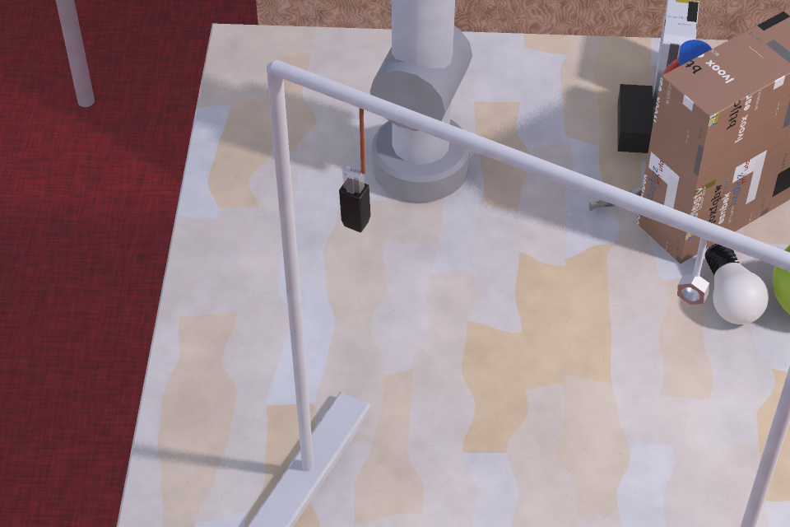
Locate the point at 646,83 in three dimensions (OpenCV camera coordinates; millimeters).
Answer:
(255, -182, 1629)

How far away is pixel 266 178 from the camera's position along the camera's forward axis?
1.547 metres

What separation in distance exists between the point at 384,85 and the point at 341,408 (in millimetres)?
293

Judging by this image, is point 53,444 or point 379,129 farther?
point 53,444

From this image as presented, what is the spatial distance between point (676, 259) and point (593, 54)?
28.4 centimetres

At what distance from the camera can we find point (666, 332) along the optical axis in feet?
4.672

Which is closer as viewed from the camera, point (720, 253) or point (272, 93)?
point (272, 93)

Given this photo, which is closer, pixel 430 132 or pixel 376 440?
pixel 430 132

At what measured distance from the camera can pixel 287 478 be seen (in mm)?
1314

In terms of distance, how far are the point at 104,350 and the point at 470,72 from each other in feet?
3.018

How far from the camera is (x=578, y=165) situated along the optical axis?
1.556 meters

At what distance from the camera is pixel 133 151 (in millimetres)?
2603

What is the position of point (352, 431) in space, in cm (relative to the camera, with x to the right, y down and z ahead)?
(-3.6, 14.0, 134.5)

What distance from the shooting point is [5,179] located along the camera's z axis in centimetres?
256.3

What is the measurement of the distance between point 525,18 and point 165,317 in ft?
2.826

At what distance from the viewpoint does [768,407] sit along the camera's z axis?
1.372 m

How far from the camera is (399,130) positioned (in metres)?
1.489
